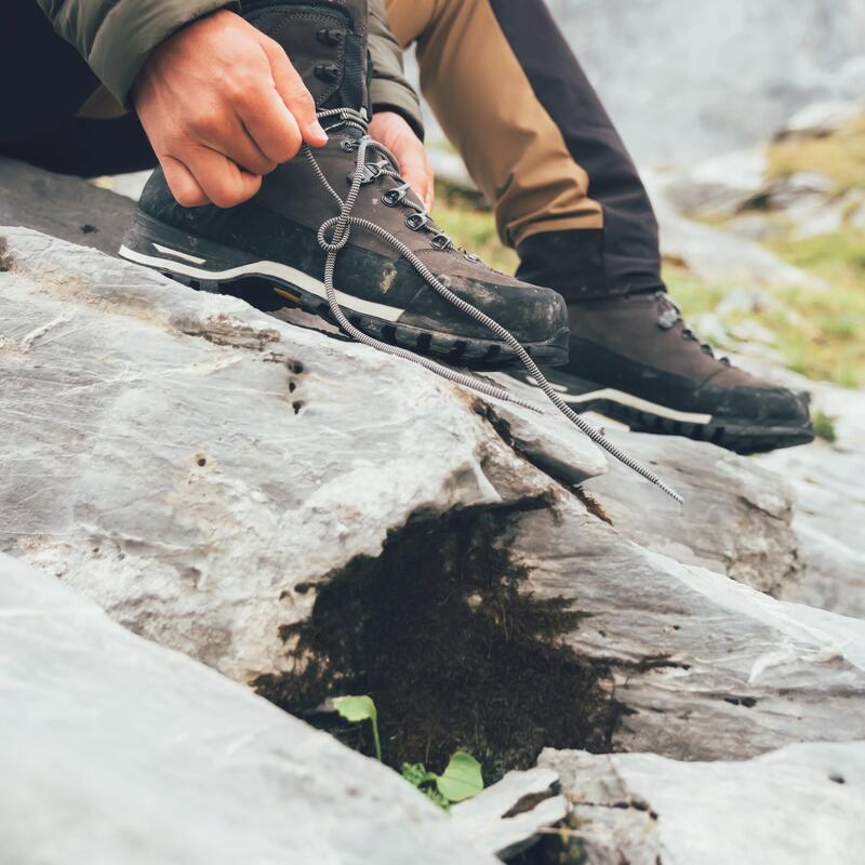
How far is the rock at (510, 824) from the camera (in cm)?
117.4
